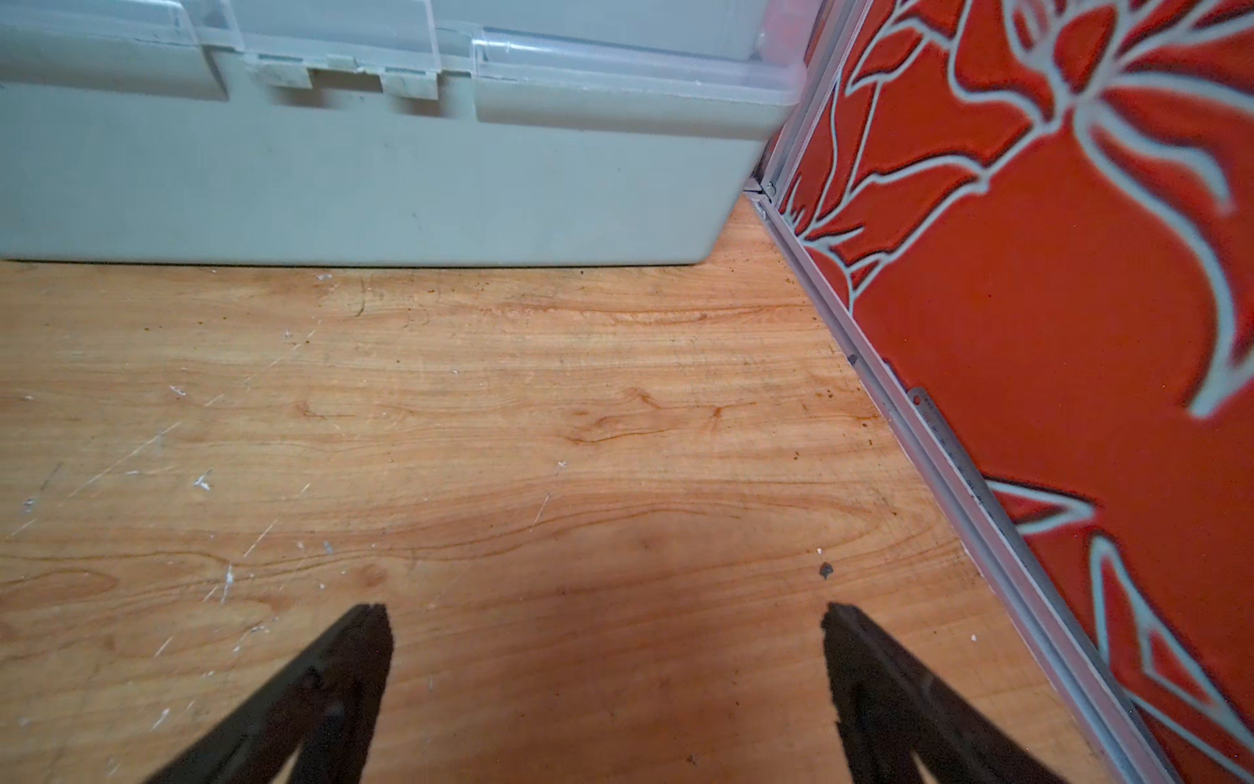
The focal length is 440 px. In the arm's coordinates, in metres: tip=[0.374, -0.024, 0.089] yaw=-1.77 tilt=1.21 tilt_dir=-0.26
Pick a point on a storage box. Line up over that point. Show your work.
Storage box: at (215, 132)
Going straight down, the gripper lands at: (581, 698)
Error right in the picture ≈ -0.175 m
Error up in the picture ≈ 0.171 m
Picture right, in the arm's axes = (cos(yaw), sin(yaw)) = (cos(-1.77), sin(-1.77)) = (-0.198, -0.980)
Picture up, in the arm's axes = (-sin(yaw), cos(yaw)) = (0.980, -0.198)
Move = error right × picture right + error up × picture up = -0.175 × (-0.198, -0.980) + 0.171 × (0.980, -0.198) = (0.202, 0.138) m
New position = tip + move = (0.374, -0.024) + (0.202, 0.138) = (0.576, 0.114) m
Length of the move = √(0.202² + 0.138²) = 0.245 m
Already lined up (within 0.02 m)? 0.245 ≥ 0.02, so no
